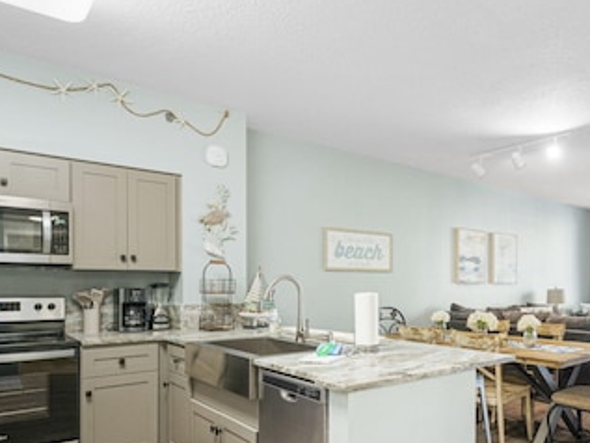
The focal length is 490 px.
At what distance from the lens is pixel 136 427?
331 cm

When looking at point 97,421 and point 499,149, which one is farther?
point 499,149

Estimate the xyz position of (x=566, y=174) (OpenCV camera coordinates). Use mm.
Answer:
(3375, -609, 5640)

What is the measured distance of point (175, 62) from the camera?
3.47 meters

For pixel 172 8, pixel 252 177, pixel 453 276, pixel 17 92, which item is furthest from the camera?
pixel 453 276

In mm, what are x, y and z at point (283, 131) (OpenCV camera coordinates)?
(-40, -806, 4832)

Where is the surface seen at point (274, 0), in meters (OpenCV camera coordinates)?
(-0.06, -1.05, 2.64)

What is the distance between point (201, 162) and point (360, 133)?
148cm

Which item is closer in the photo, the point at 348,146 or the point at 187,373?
the point at 187,373

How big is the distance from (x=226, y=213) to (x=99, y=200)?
867 millimetres

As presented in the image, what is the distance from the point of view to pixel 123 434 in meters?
3.27

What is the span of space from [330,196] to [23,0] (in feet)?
10.4

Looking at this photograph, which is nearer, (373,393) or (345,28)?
(373,393)

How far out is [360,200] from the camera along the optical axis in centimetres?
544

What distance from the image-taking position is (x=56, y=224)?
3471 mm

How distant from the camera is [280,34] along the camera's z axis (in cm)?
296

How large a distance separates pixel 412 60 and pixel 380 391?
2.15 m

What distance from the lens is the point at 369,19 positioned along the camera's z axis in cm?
270

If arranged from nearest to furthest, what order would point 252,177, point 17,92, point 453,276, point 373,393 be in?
point 373,393
point 17,92
point 252,177
point 453,276

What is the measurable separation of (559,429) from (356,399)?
2871 millimetres

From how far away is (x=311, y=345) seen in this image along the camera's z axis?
111 inches

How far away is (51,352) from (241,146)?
203 centimetres

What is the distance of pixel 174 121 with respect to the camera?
4043 millimetres
